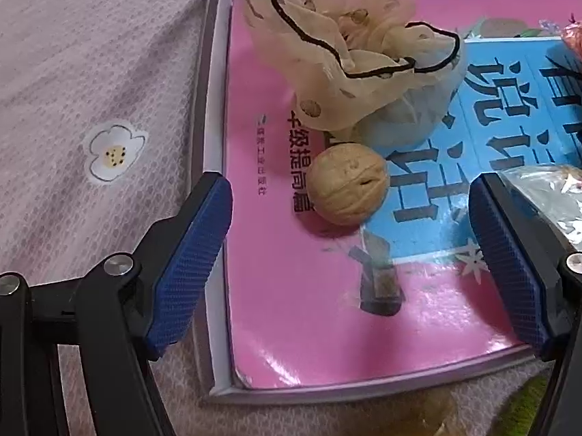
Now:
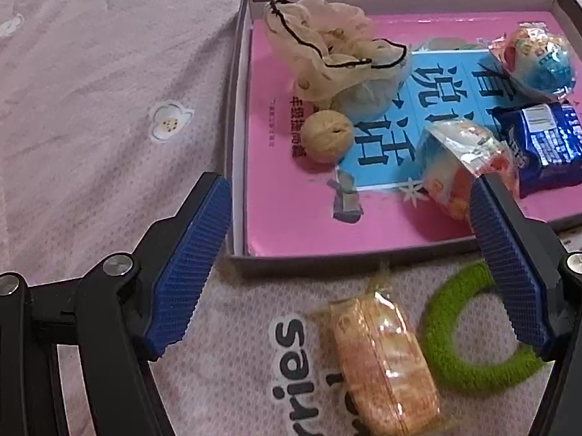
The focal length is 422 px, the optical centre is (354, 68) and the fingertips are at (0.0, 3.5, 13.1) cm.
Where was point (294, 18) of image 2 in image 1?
out of view
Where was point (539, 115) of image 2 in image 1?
out of view
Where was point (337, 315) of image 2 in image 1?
out of view
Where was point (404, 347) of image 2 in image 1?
out of view
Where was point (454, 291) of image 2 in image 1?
[532, 398]
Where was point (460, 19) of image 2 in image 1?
out of view
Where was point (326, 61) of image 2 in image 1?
[346, 66]
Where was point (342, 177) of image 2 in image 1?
[371, 244]
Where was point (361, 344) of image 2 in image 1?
out of view
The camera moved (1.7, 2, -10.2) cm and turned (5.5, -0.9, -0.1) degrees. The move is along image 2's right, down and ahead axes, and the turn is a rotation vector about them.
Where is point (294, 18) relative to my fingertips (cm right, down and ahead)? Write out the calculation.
Same point in image 1: out of view, so can't triangulate
Depth ≈ 26.9 cm
Right of the camera = (x - centre x) · depth / focal length = (294 - 354) · 26.9 / 422 = -3.8 cm
Down from the camera = (y - centre y) · depth / focal length = (18 - 68) · 26.9 / 422 = -3.2 cm
From the fingertips = (right, down, depth) - fingertips = (-3.8, -3.2, 26.9) - (0.0, 3.5, 13.1) = (-3.8, -6.7, 13.8) cm
If I closed now, would that point be between the fingertips? no
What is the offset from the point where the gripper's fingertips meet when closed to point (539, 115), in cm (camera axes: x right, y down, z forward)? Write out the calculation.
Same point in image 1: out of view, so can't triangulate
Depth ≈ 26.6 cm
Right of the camera ≈ 12.6 cm
Down from the camera ≈ 3.2 cm
From the fingertips = (right, down, depth) - fingertips = (12.6, 3.2, 26.6) - (0.0, 3.5, 13.1) = (12.6, -0.3, 13.5) cm
If I closed now, would that point be between the fingertips? no
